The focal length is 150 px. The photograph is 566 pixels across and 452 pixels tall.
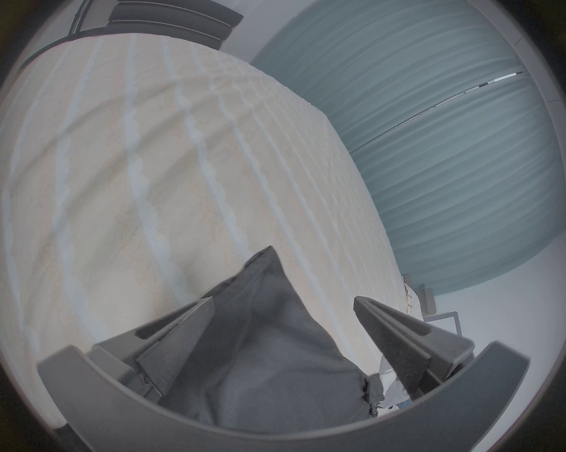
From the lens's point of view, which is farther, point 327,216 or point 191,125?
point 327,216

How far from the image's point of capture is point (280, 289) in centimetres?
16.5

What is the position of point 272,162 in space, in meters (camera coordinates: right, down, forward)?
(-0.016, -0.108, 0.250)

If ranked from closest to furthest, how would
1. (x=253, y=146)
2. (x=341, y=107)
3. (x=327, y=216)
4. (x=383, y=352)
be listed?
(x=383, y=352)
(x=253, y=146)
(x=327, y=216)
(x=341, y=107)

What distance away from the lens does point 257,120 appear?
26.6 centimetres

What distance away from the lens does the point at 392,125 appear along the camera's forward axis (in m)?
0.912

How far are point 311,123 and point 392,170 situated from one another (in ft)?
3.039

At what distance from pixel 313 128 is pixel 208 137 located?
0.509 metres

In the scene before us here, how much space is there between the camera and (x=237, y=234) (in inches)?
6.39

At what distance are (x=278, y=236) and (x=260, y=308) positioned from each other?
95 mm

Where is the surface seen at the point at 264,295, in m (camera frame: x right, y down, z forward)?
(-0.018, 0.072, 0.148)

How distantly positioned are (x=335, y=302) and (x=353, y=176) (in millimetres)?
693

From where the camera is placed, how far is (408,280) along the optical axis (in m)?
1.166

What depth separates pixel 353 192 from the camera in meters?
0.584

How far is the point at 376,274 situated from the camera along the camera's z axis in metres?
0.486

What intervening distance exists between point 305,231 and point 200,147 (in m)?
0.195

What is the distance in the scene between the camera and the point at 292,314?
6.45 inches

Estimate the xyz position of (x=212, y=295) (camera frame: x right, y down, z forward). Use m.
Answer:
(-0.060, 0.060, 0.119)

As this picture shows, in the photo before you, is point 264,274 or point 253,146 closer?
point 264,274

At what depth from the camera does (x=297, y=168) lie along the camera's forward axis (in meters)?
0.308

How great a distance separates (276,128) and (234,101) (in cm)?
10.8

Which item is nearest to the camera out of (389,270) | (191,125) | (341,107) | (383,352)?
(383,352)

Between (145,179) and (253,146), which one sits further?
(253,146)
